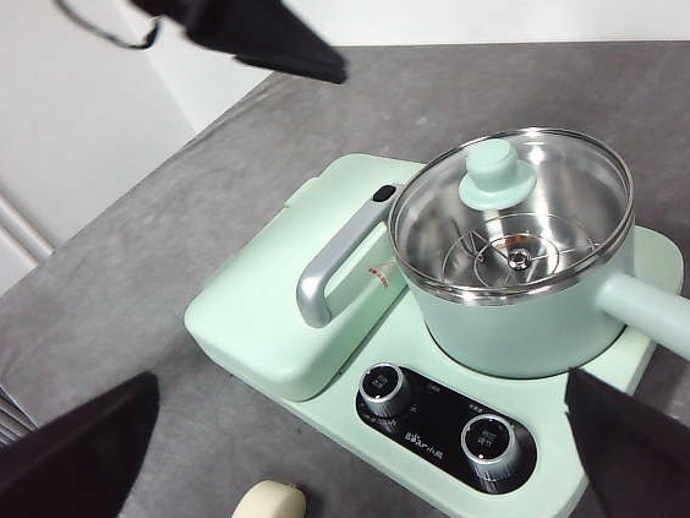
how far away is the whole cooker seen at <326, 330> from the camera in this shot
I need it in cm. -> Roughly 42.2 cm from the viewpoint.
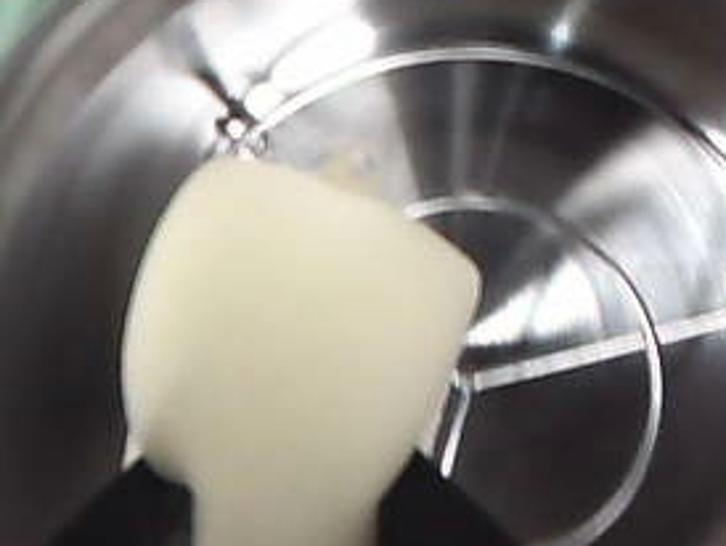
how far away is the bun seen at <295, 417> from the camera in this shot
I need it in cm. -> Roughly 10.2 cm from the viewpoint.
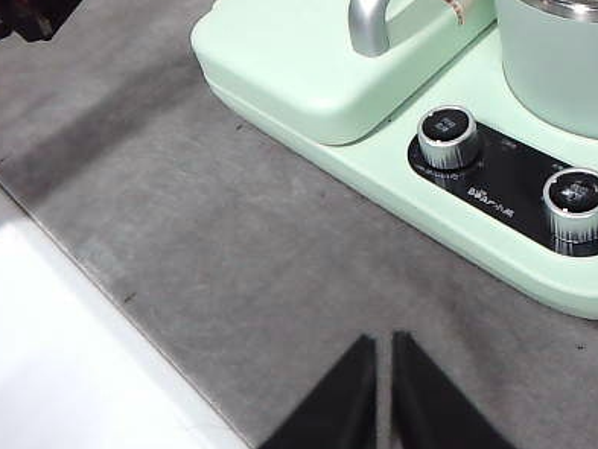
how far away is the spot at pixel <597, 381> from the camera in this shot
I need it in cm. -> Roughly 33.6 cm from the viewpoint.
